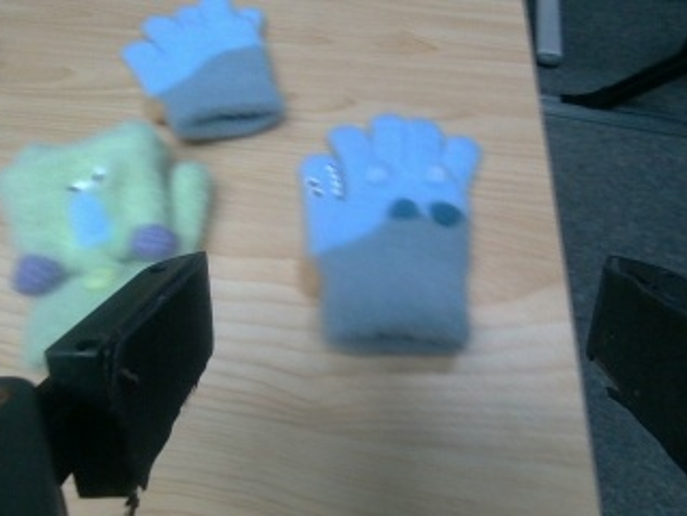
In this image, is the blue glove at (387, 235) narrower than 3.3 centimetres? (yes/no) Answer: no
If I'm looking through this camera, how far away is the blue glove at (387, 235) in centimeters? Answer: Maybe 19.7 centimetres.
